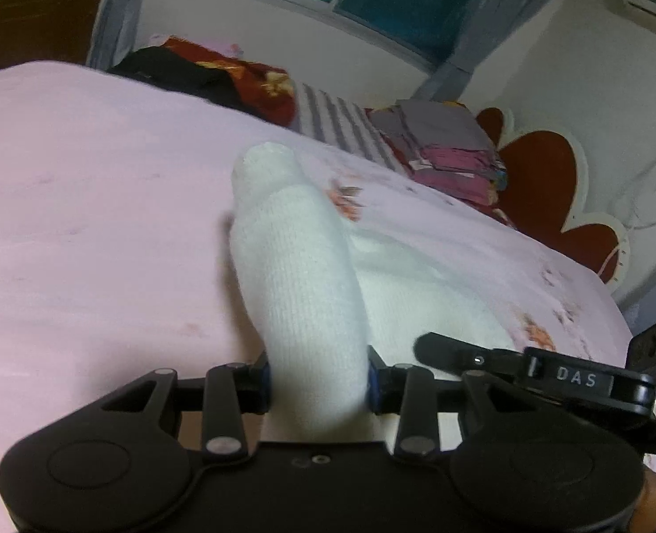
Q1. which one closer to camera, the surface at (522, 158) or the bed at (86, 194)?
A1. The bed at (86, 194).

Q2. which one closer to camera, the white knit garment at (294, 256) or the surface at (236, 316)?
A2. The white knit garment at (294, 256).

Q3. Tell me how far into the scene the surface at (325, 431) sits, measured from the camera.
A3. 10.7 cm.

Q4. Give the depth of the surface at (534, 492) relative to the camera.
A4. 3.9 cm.

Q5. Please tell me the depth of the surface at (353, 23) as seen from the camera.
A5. 140.9 cm.

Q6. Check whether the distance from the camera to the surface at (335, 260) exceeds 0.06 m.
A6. Yes.

